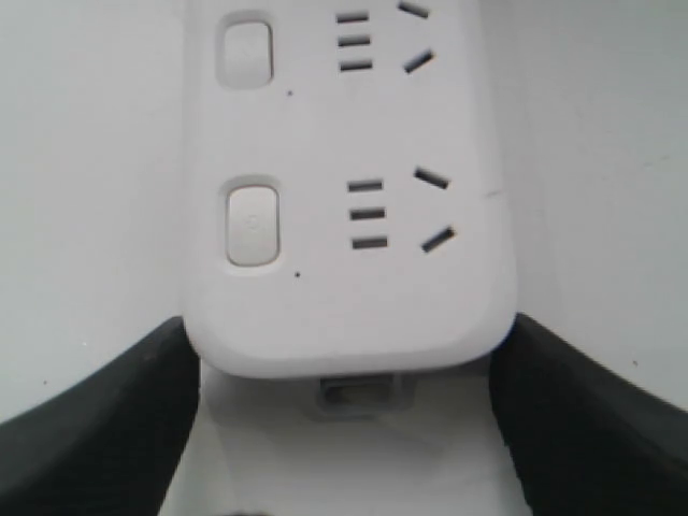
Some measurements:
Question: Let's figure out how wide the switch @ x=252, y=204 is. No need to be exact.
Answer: It's about 1 cm across.

